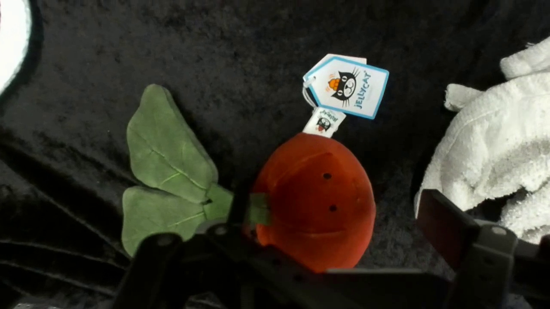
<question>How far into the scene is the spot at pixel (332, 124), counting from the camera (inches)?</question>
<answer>8 inches</answer>
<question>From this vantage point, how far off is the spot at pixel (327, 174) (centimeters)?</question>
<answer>16 centimeters</answer>
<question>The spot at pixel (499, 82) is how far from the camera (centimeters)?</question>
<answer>21 centimeters</answer>
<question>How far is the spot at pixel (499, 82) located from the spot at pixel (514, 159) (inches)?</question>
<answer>2 inches</answer>
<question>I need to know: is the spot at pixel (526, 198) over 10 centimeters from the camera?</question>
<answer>yep</answer>
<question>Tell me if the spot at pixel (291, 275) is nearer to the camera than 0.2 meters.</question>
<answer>yep</answer>
